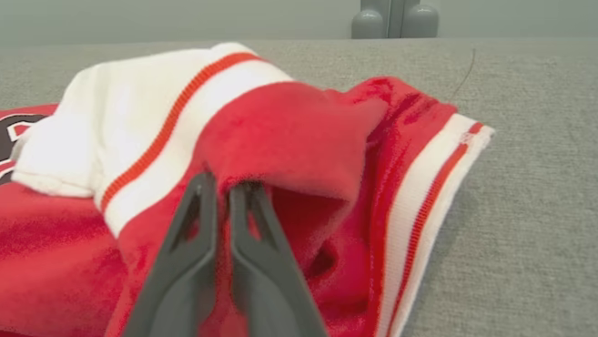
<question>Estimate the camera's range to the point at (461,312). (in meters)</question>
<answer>That's 0.170 m.</answer>
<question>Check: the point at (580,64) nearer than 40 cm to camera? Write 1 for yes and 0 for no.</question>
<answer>1</answer>
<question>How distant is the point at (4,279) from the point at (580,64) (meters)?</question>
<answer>Roughly 0.312 m in a straight line.</answer>
